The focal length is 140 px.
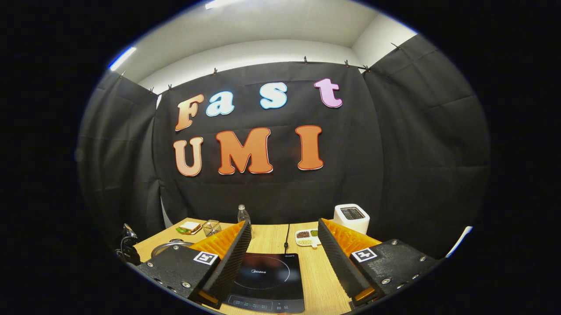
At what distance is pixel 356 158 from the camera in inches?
32.10

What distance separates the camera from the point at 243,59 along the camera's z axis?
0.946 metres

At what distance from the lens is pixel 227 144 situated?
84.4cm

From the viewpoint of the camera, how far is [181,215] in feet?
2.697

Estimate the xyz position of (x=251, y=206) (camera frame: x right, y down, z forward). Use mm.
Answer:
(-187, 332, 836)

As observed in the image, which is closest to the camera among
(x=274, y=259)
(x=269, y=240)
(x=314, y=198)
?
(x=274, y=259)

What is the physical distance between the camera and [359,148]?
32.09 inches

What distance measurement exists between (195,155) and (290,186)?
68.5cm

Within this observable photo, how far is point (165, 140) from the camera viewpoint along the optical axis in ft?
2.663

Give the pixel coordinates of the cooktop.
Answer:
(265, 280)

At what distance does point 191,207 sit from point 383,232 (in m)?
1.484

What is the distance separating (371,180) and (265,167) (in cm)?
71.9

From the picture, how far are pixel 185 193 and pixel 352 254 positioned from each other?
3.682ft

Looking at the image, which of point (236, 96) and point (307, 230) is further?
point (236, 96)

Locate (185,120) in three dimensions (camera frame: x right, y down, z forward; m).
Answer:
(-0.721, -0.350, 0.833)

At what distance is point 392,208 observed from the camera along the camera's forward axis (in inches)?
27.10

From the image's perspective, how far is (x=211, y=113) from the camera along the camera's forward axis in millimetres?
852

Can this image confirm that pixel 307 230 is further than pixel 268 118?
No

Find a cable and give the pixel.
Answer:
(287, 238)
